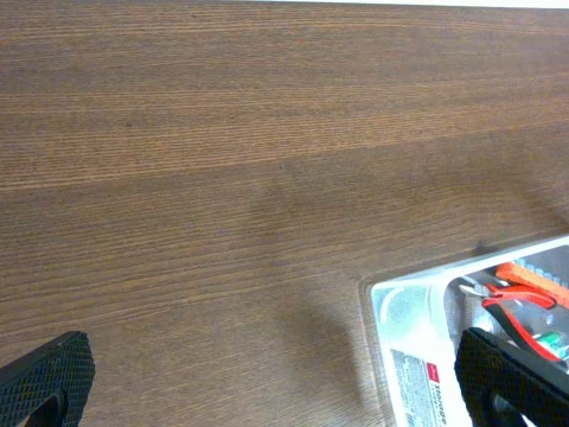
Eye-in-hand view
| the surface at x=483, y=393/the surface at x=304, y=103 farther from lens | the surface at x=304, y=103 |
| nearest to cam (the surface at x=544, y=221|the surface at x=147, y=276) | the surface at x=147, y=276 |
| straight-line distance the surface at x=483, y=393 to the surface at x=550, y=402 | 2.1 cm |
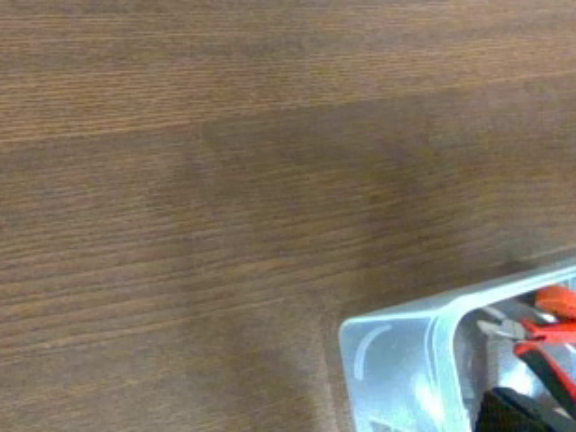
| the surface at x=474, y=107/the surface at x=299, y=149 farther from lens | the surface at x=474, y=107 |
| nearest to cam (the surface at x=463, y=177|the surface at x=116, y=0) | the surface at x=116, y=0 |
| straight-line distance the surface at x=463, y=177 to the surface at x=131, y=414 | 25.1 cm |
